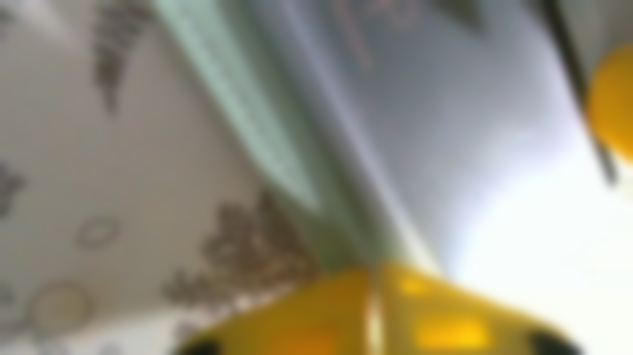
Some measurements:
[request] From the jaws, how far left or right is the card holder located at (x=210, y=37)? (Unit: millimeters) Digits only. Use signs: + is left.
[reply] 29
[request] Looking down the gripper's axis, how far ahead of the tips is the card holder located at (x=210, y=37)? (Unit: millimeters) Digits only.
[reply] 8
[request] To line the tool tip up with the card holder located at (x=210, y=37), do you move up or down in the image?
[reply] up
